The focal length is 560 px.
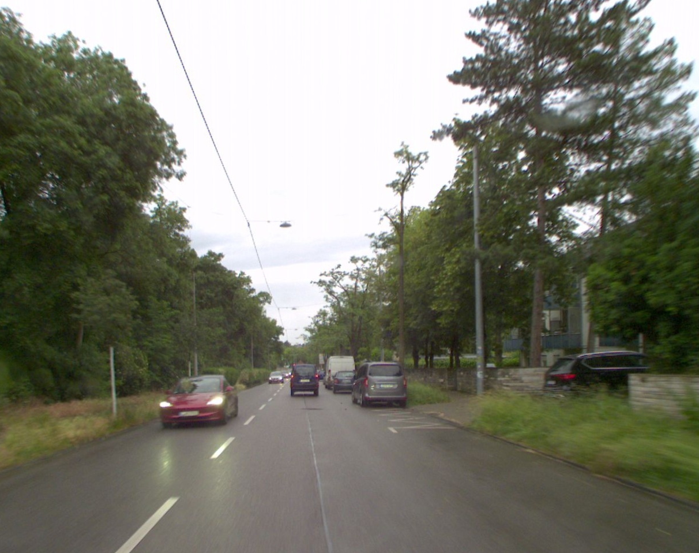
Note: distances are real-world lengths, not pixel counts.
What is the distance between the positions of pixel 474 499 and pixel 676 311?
982cm

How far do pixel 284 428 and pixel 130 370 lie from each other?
74.5 feet

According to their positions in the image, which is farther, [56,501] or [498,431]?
[498,431]

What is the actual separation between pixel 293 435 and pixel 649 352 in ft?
29.8

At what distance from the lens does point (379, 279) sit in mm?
45531

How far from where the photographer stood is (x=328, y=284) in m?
56.4

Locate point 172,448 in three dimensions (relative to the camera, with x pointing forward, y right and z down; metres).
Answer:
(10.36, -3.51, 3.30)

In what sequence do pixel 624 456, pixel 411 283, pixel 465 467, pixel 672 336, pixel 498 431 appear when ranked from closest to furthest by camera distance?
pixel 624 456 → pixel 465 467 → pixel 498 431 → pixel 672 336 → pixel 411 283

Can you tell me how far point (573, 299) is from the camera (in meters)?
24.9

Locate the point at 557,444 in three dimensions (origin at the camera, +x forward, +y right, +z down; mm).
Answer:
(9658, 3525, 2859)

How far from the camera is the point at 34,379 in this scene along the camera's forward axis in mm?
22621

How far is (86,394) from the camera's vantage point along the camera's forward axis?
2615cm

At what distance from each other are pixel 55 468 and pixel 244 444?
3.56m

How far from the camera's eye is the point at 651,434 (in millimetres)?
7505

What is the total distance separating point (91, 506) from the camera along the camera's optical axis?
5.84m

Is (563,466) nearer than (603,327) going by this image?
Yes

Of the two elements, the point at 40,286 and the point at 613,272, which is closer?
the point at 613,272

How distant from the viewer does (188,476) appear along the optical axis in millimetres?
7436

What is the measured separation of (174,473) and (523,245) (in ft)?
59.5

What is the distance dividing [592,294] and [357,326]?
42339 millimetres

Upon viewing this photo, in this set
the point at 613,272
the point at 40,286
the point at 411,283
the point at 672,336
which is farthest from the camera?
the point at 411,283

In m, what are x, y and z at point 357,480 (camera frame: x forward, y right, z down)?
(7.40, 0.09, 2.75)

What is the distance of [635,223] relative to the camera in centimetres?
1515
